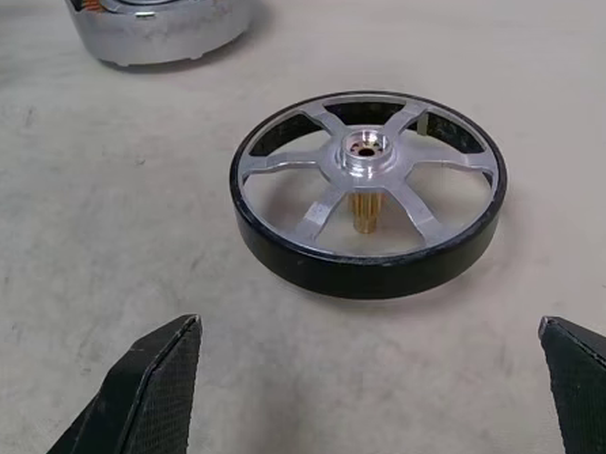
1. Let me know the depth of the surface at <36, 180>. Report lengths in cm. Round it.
21 cm
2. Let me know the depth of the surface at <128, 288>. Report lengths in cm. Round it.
16 cm
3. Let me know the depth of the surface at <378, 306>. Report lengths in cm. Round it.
15 cm
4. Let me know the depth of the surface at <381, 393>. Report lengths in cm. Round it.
13 cm
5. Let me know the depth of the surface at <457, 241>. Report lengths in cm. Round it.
14 cm
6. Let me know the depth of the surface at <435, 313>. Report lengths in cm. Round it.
15 cm
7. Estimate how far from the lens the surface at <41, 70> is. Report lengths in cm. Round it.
27 cm
